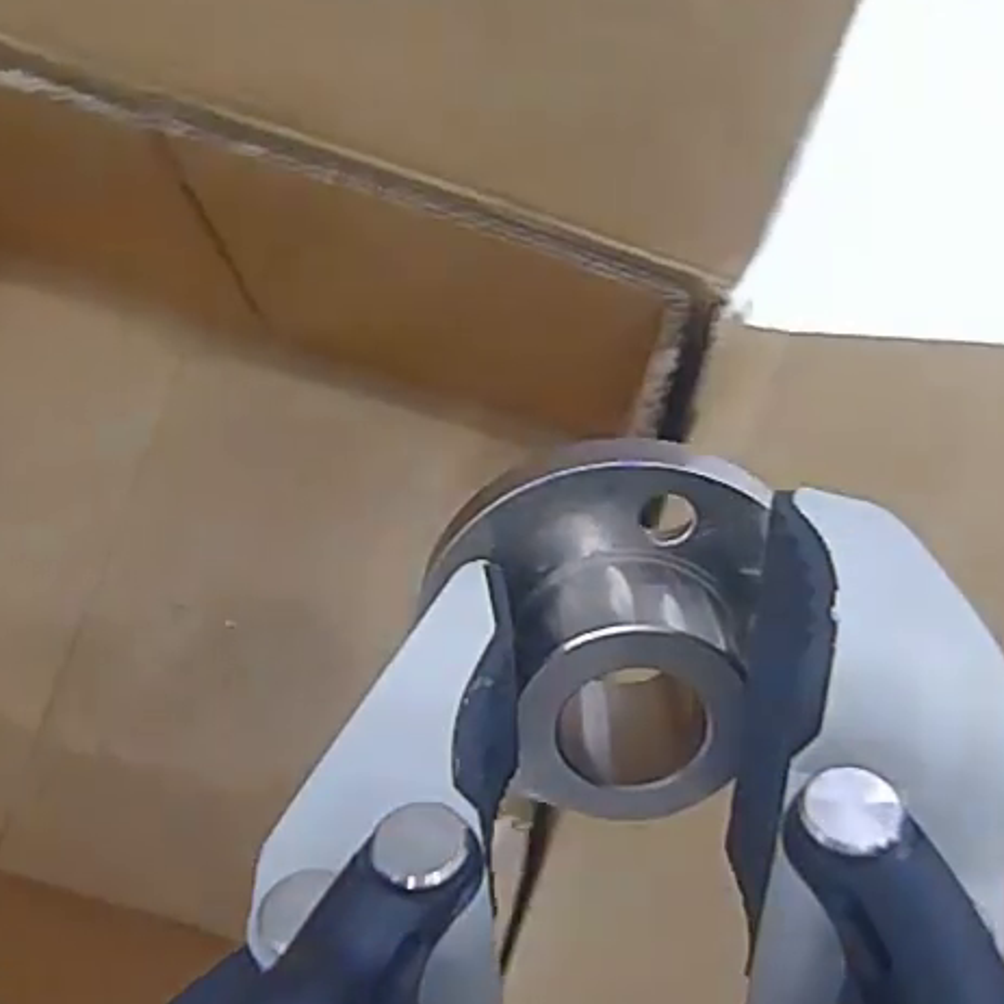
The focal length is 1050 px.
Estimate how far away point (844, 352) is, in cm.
24.7
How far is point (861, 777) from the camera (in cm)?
9.1
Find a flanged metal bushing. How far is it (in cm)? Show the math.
Position in the image: (623, 554)
Endpoints: (562, 807), (611, 442)
Size in the image = √((611 − 562)² + (807 − 442)²) = 368 px
Real size ≈ 4.7 cm
Depth = focal length × real size ÷ size in the image = 1050 × 4.7 ÷ 368 = 13.4 cm
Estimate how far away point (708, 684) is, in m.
0.13
